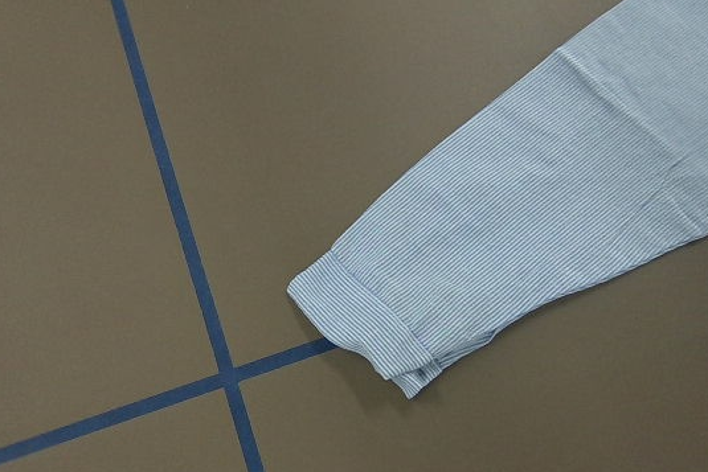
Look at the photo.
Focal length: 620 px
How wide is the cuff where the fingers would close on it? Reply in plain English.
It's about 4.2 cm across.

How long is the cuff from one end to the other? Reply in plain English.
That's around 11.3 cm.

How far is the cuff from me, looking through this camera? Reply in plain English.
It's 42.0 cm away.

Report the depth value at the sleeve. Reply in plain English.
46.0 cm.

